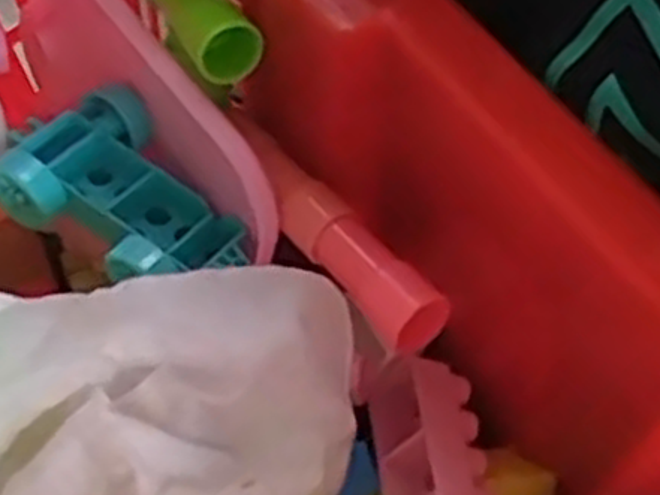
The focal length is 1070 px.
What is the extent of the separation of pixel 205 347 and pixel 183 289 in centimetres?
1.7

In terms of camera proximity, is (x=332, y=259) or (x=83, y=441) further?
(x=332, y=259)

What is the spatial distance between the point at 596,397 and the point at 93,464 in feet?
0.413

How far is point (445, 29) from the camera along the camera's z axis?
0.259 meters

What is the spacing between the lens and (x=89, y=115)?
0.338 m

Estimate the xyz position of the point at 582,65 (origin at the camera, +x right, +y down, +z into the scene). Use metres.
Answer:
(0.057, -0.041, 0.241)

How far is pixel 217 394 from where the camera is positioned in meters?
0.277

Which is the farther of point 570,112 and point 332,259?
point 332,259

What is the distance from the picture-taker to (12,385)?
25.5 centimetres

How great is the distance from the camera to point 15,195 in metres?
0.318

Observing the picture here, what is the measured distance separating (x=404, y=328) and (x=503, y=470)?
0.062m

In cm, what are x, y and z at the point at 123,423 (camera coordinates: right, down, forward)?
(-5.0, 4.3, 26.3)

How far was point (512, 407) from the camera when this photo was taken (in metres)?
0.311

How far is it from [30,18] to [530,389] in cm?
20.5

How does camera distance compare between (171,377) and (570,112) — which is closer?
(570,112)

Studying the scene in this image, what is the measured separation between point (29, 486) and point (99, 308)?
47mm

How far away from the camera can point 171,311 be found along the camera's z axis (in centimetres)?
26.5

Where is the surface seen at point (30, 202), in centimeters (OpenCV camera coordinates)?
(-8.8, -1.3, 31.8)

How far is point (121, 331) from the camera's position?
0.261 m

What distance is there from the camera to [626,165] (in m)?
0.240

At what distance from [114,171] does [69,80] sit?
0.173 ft
